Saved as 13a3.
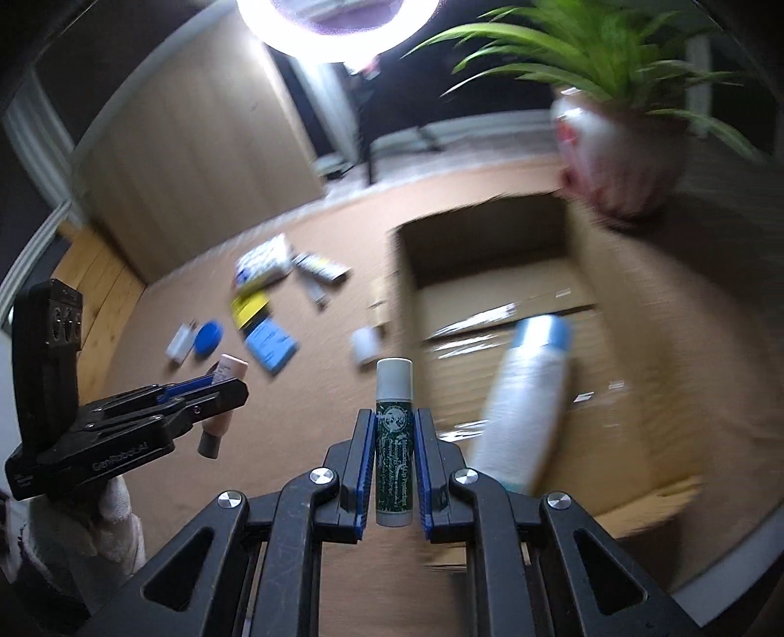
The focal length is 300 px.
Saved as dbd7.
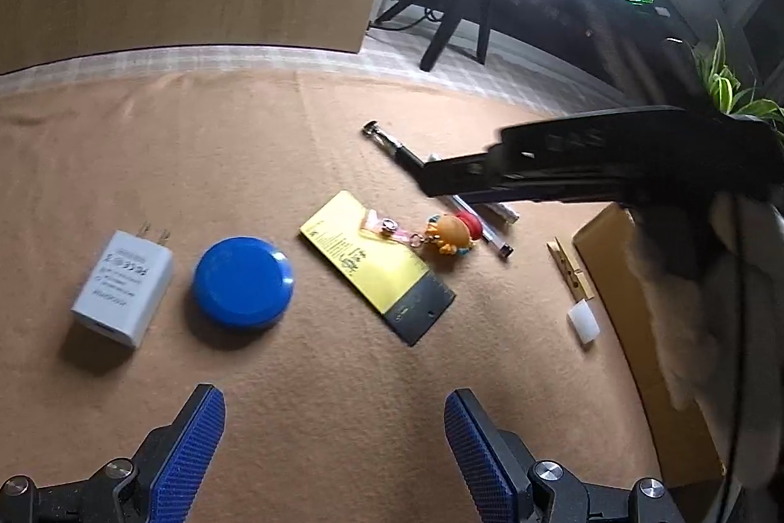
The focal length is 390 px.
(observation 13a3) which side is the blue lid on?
Right
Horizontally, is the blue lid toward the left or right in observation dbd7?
Left
